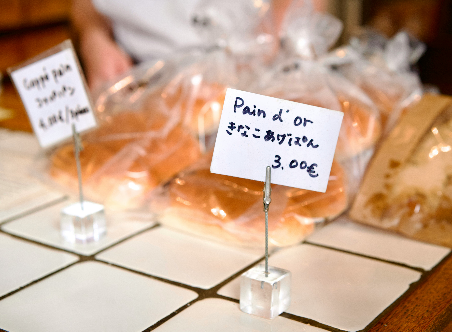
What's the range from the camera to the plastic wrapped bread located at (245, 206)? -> 25.5 inches
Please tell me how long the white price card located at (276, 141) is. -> 3.4 inches
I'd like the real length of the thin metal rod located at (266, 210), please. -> 3.2 inches
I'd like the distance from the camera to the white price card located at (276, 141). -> 21.2 inches
